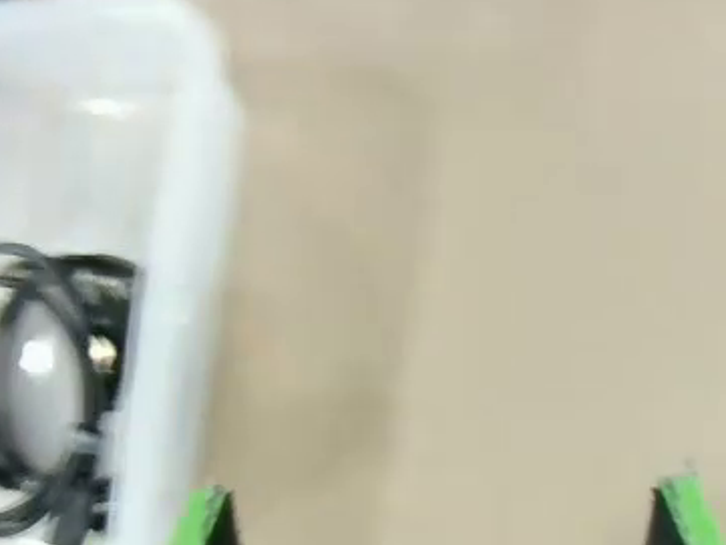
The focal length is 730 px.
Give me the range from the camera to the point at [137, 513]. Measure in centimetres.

It's 29.8 centimetres away.

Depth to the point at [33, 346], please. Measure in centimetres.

42.7 centimetres.

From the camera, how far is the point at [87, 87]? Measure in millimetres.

The camera is 420 millimetres from the point at [87, 87].

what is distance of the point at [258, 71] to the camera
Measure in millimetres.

The camera is 423 millimetres from the point at [258, 71].

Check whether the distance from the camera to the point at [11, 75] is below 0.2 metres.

no

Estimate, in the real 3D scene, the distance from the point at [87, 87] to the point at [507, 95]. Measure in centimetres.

About 25.0 centimetres.

